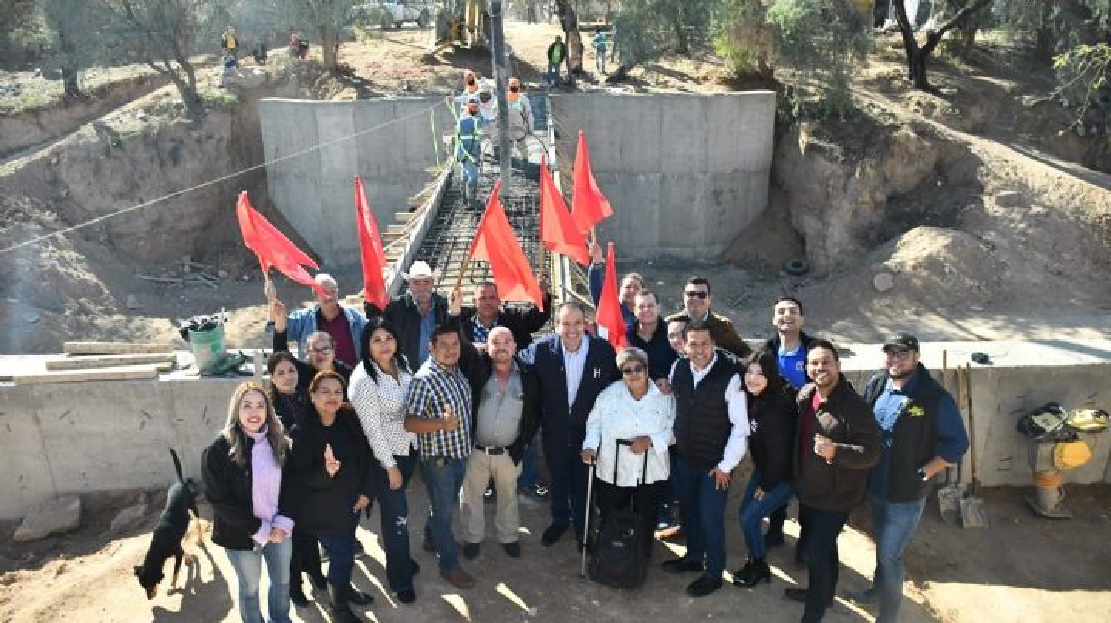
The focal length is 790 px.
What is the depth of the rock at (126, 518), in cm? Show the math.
Endpoints: (109, 528), (147, 508)
Actual size: about 33.8 cm
Apparent size = sqrt((147 - 109)^2 + (528 - 508)^2) = 43 px
Depth = focal length * actual size / apparent size = 790 * 33.8 / 43 = 621.0 cm
